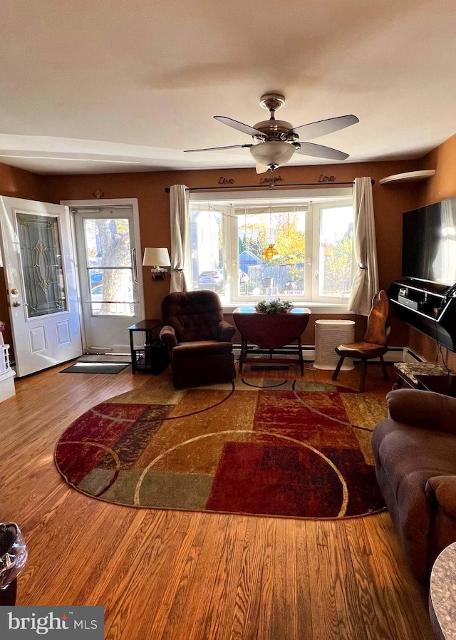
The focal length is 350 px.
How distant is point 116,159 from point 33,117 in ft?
4.32

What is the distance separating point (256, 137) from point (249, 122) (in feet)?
2.25

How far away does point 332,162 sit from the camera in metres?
3.97

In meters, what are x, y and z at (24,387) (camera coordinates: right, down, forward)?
(-2.14, 0.71, 3.70)

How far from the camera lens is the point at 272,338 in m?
3.88

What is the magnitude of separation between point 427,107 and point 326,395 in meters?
2.40

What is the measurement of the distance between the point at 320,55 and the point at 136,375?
3.37 metres

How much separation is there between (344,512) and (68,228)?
434cm

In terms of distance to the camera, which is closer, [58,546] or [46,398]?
[58,546]

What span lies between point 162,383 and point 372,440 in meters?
2.38

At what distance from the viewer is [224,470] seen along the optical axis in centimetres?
218

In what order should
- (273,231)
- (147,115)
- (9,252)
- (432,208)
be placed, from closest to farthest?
(147,115)
(432,208)
(9,252)
(273,231)

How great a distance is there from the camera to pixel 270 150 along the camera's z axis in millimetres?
2160

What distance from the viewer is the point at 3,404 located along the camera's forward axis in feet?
10.8

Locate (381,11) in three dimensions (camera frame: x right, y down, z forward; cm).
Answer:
(62, -125, 143)

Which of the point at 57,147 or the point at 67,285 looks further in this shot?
the point at 67,285

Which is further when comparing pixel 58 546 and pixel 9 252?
pixel 9 252

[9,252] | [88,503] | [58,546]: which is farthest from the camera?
[9,252]

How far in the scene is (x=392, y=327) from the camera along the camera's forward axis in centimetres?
422

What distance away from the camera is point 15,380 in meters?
3.88

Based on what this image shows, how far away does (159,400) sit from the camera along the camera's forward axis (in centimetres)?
330

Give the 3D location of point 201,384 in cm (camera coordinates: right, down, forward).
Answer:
(-27, 67, 366)

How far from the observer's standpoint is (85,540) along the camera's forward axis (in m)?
1.68
